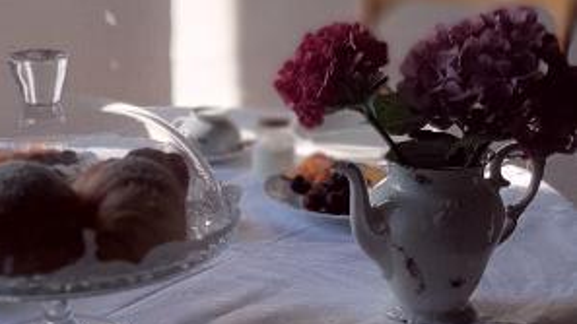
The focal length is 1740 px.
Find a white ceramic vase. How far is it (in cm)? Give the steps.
Location: (436, 233)
Opposite edges: (389, 280), (543, 162)
Size in the image = sqrt((543 - 389)^2 + (280 - 162)^2) = 194 px
Physical size: about 18.0 cm
Depth = focal length * physical size / size in the image = 1740 * 18.0 / 194 = 161.4 cm
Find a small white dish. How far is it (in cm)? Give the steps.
Location: (296, 200)
Opposite edges: (265, 181), (348, 226)
Size in the image = sqrt((348 - 265)^2 + (226 - 181)^2) = 94 px
Physical size: about 11.2 cm
Depth = focal length * physical size / size in the image = 1740 * 11.2 / 94 = 207.3 cm
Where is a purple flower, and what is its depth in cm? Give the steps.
Location: (488, 76)
Opposite edges: (401, 82), (568, 68)
Size in the image = sqrt((568 - 401)^2 + (82 - 68)^2) = 168 px
Physical size: about 14.8 cm
Depth = focal length * physical size / size in the image = 1740 * 14.8 / 168 = 153.3 cm
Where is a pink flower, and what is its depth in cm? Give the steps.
Location: (331, 70)
Opposite edges: (284, 101), (383, 41)
Size in the image = sqrt((383 - 284)^2 + (101 - 41)^2) = 116 px
Physical size: about 10.6 cm
Depth = focal length * physical size / size in the image = 1740 * 10.6 / 116 = 159.0 cm
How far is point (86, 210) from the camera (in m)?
1.49
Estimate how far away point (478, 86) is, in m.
1.53
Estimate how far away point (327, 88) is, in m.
1.58
